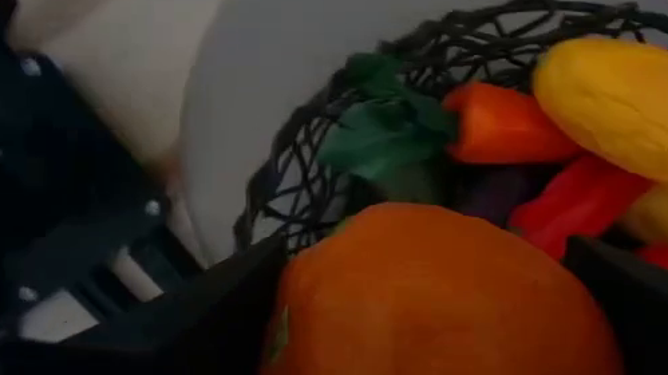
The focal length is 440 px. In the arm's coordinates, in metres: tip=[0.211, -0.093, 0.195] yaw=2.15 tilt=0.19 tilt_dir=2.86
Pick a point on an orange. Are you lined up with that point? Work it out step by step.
Orange: pixel (449, 319)
Spot straight below the gripper: (431, 257)
Offset right in the image ≈ -0.006 m, ignoring height (the point only appears right of the landing spot because of the viewpoint)
Offset up in the image ≈ 0.005 m, ignoring height (the point only appears below the landing spot because of the viewpoint)
Image right, in the arm's axes = (cos(yaw), sin(yaw)) = (cos(2.15), sin(2.15)) = (-0.547, 0.837)
Image up, in the arm's axes = (-sin(yaw), cos(yaw)) = (-0.837, -0.547)
Move = offset right × image right + offset up × image up = -0.006 × (-0.547, 0.837) + 0.005 × (-0.837, -0.547) = (-0.001, -0.008) m
Goal = tip + move = (0.211, -0.093) + (-0.001, -0.008) = (0.210, -0.101) m
Distance to move = √((-0.001)² + (-0.008)²) = 0.008 m
Lined up (within 0.02 m)? 0.008 < 0.02, so yes
